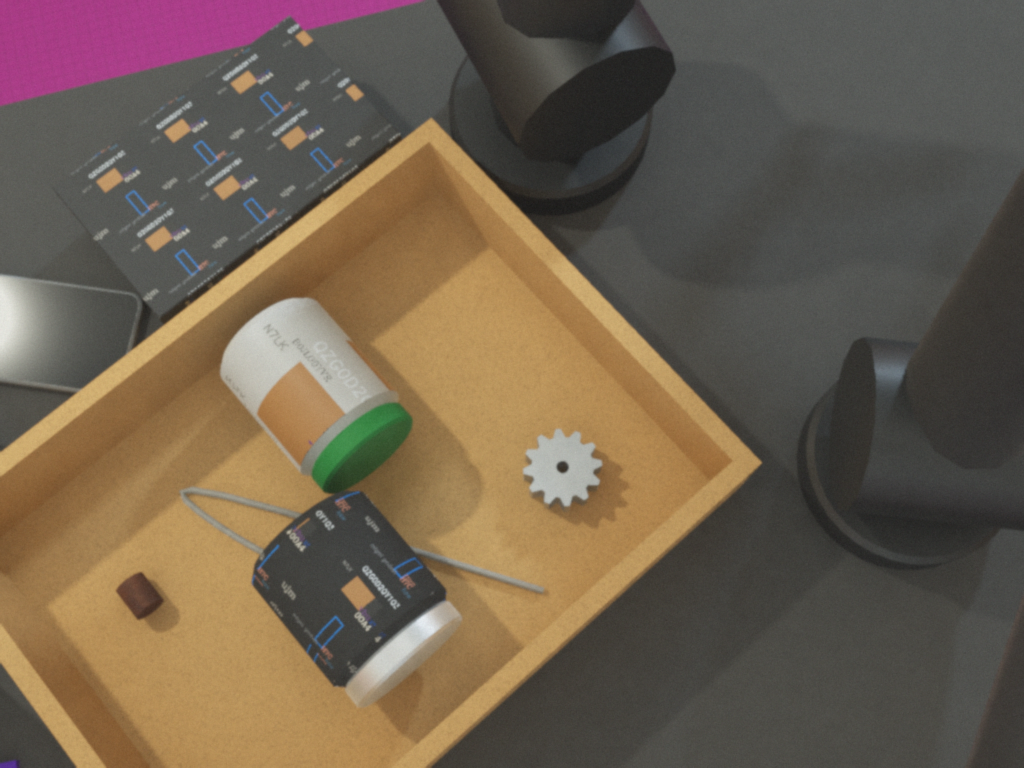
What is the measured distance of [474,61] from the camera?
0.701 meters

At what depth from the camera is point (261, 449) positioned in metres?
0.757

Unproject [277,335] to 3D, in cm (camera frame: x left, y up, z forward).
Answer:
(14.1, 2.9, 69.8)

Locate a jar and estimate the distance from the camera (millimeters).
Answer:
(354, 595), 642 millimeters

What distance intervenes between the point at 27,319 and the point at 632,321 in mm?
406

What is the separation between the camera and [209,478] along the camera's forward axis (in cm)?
75.2

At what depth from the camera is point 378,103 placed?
0.831 m

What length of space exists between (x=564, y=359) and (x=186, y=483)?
0.851ft

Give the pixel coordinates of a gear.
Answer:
[568, 460]

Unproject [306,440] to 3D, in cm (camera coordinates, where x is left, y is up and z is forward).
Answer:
(12.2, -3.3, 68.8)

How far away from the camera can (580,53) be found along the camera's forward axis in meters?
0.647

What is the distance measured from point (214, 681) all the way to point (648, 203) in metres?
0.425

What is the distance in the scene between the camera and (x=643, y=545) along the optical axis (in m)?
0.665

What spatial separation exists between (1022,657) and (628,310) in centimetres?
48.3

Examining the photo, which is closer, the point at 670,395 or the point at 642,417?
the point at 670,395

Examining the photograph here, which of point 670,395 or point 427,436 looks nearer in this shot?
point 670,395

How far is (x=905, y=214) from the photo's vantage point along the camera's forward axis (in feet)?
2.629

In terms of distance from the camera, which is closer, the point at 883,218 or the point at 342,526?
the point at 342,526

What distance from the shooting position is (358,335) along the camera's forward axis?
2.554ft
